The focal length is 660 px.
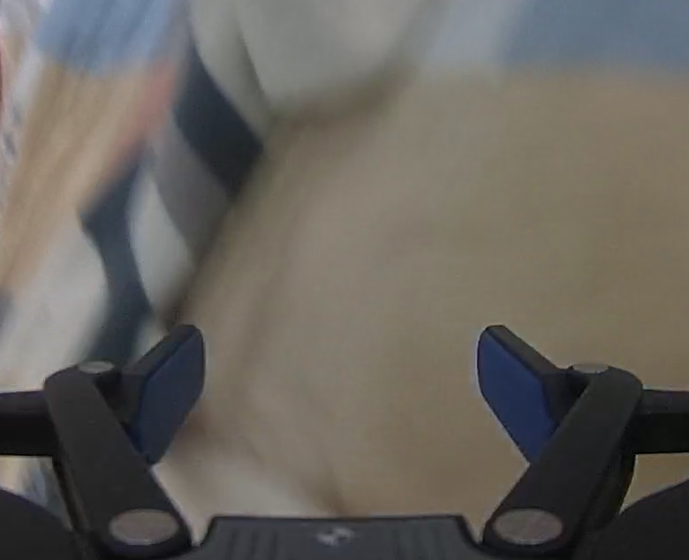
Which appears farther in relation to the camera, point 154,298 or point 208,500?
point 154,298

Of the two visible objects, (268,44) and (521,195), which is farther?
(268,44)

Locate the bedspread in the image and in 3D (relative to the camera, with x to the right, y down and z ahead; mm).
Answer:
(638, 254), at (94, -6, 197)

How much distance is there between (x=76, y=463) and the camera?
71 mm

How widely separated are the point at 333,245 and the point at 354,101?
0.079 metres

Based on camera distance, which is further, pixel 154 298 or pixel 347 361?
pixel 154 298

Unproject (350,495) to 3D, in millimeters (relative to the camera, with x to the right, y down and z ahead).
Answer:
(2, 85, 249)

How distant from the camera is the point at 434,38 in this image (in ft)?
0.971

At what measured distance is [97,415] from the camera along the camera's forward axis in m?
0.083

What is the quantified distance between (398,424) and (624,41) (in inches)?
6.54

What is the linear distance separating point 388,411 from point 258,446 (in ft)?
0.256

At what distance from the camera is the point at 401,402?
0.805 ft

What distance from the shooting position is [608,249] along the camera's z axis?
0.671ft

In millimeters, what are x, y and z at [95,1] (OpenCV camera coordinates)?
(-258, -280, 602)

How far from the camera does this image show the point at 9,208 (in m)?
0.630

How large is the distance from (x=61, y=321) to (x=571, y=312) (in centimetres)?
38.8

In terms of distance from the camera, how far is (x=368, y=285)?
0.276m

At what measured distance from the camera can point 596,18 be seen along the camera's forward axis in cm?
23.1
